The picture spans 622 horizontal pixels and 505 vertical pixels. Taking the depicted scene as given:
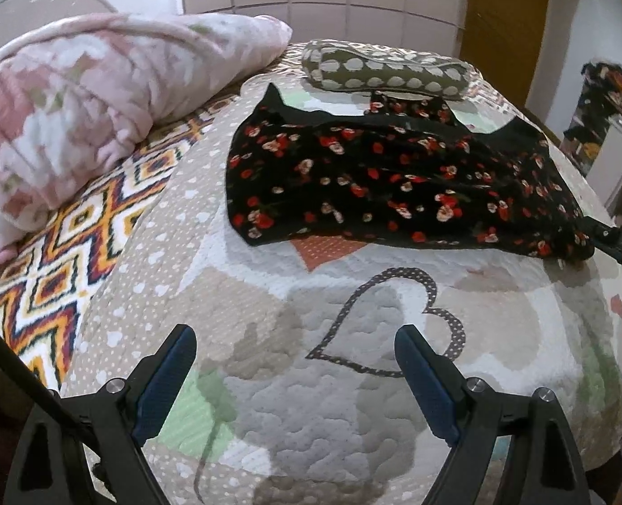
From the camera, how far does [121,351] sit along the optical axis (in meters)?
0.181

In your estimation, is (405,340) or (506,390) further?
(506,390)

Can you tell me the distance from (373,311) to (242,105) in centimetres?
48.7

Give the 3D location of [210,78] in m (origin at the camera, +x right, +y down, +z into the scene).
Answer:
(-0.207, -0.370, 0.471)

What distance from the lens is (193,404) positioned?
0.533ft

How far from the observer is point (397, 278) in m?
0.247

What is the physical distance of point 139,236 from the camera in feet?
0.887

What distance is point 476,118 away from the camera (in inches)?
20.57

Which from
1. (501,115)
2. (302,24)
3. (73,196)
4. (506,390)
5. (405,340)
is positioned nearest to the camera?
(405,340)

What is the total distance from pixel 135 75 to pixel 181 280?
361mm

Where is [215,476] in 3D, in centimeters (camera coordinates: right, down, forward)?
(-6.4, 15.6, 13.6)

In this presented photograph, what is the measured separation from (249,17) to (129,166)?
0.603 metres

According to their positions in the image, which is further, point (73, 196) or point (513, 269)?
point (73, 196)

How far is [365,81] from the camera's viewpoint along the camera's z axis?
52.7cm

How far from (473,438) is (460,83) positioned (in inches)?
29.66

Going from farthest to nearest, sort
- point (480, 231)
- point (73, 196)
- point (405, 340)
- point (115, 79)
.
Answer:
point (73, 196)
point (115, 79)
point (480, 231)
point (405, 340)

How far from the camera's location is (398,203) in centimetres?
24.8

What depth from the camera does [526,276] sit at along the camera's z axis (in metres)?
0.243

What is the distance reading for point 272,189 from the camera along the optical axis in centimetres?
24.2

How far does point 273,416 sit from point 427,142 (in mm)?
324

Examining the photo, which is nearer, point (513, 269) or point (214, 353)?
point (214, 353)

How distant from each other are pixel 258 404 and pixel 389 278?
156mm

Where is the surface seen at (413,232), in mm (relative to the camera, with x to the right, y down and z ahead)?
(94, -18, 239)
